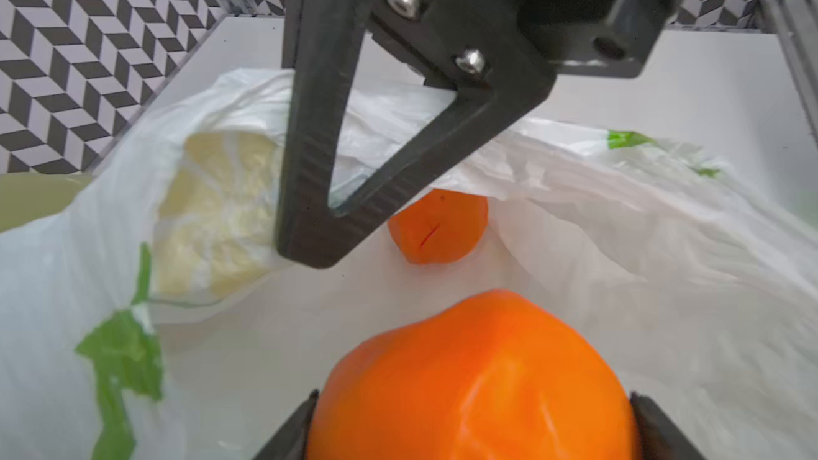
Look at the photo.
> For the held orange at (x=476, y=405), what's the left/right correction for the gripper? Tell me briefly.
Just about 0.4 cm to the right.
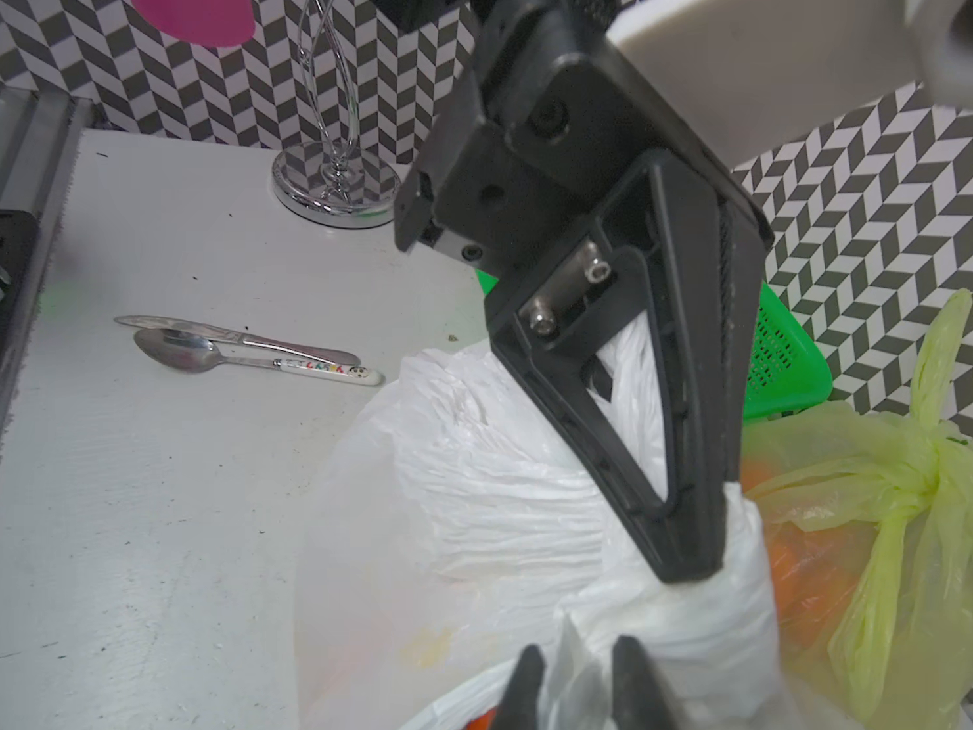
> For the knot at (x=918, y=478), what's the left/right correction for the gripper? Tell me briefly.
Just about 24.7 cm to the right.
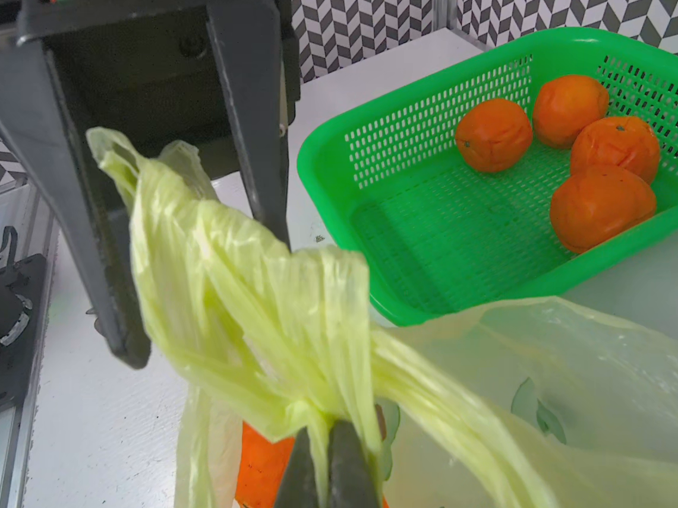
> For the green basket at (x=330, y=154), what's the left/right correction for the gripper? Tell me briefly.
Just about 3.3 cm to the right.
